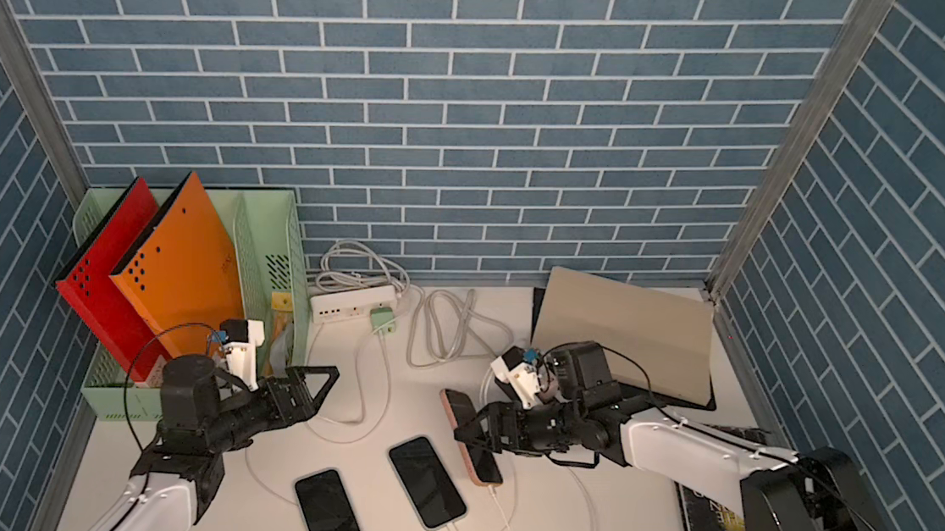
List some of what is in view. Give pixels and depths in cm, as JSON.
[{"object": "middle phone green case", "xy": [414, 460], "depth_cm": 99.8}, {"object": "orange file folder", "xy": [179, 284], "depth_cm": 98.9}, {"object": "white power strip", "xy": [349, 310], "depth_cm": 114.8}, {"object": "green plastic file basket", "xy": [263, 229], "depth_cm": 104.0}, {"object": "red file folder", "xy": [88, 280], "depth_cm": 84.4}]
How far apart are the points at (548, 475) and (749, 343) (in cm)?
53.1
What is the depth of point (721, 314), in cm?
126.4
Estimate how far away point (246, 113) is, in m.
0.99
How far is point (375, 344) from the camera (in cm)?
113.4
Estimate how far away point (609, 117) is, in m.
0.99
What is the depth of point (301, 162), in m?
1.06
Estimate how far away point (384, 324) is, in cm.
113.0
